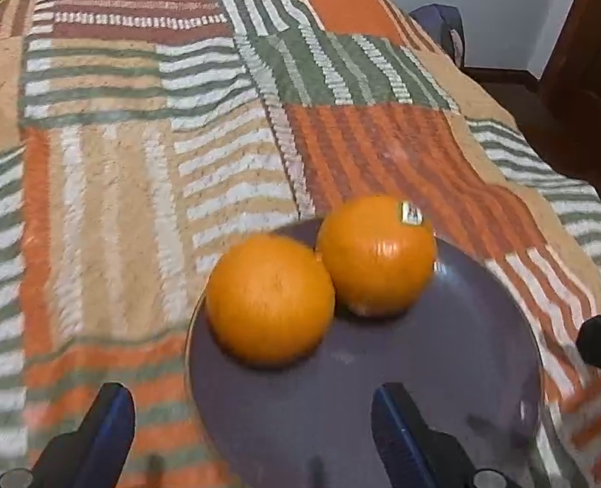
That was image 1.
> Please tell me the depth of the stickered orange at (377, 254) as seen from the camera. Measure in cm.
Roughly 23.0 centimetres
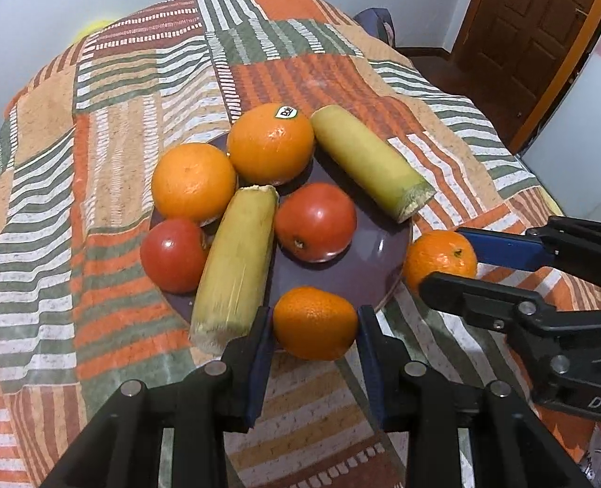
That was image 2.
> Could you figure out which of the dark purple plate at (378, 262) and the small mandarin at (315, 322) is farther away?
The dark purple plate
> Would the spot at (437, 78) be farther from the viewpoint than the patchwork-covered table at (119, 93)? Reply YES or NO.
YES
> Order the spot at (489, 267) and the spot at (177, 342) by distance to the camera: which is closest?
The spot at (177, 342)
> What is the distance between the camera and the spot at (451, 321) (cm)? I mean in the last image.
Roughly 17.4 centimetres
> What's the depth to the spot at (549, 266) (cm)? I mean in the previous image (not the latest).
Roughly 30.7 centimetres
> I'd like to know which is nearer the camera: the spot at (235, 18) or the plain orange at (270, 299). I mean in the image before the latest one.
The plain orange at (270, 299)
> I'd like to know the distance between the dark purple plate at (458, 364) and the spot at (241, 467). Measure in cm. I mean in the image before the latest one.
Roughly 13.5 centimetres
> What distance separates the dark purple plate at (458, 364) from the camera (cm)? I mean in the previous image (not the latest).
Roughly 24.5 centimetres
